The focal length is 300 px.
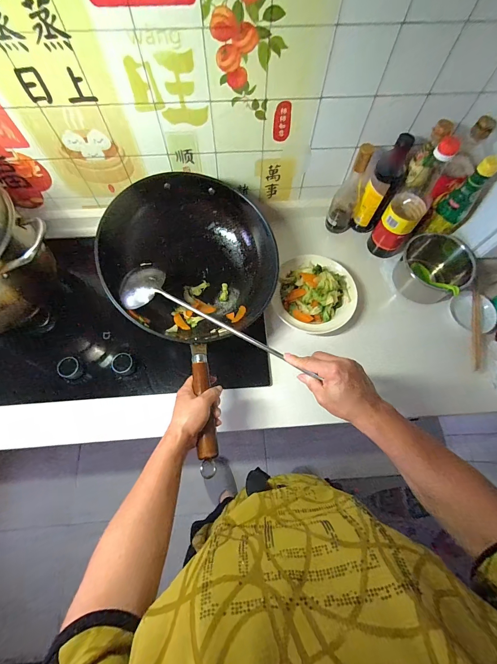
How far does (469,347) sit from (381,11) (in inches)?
23.89

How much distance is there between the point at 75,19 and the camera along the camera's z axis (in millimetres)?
414

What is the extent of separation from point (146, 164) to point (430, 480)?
73.6cm

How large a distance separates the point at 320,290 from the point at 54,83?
593mm

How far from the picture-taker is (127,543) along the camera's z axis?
327 millimetres

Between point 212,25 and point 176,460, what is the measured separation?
620mm

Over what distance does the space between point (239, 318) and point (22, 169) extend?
54.9 cm

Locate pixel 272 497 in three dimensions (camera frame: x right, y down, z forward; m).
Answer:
(0.030, 0.209, 0.374)

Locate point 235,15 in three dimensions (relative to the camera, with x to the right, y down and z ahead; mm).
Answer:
(-19, -449, 419)

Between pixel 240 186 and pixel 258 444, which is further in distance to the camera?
pixel 258 444

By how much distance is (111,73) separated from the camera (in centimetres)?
47.4

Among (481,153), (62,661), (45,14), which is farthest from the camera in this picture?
(481,153)

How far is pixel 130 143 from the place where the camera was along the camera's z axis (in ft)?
1.907

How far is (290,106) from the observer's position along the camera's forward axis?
53.7cm

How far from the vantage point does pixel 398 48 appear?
0.468 meters

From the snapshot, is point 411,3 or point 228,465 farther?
point 228,465

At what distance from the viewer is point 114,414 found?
1257mm

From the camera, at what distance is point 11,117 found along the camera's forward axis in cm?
52.4

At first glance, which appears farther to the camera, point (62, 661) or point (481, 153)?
point (481, 153)

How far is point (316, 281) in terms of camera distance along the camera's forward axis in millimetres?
648

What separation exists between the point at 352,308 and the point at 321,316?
68 millimetres

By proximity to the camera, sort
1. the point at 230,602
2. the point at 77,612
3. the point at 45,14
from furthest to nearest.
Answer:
the point at 45,14, the point at 77,612, the point at 230,602

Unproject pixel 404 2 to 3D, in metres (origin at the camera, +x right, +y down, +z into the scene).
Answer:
(0.222, -0.469, 0.421)
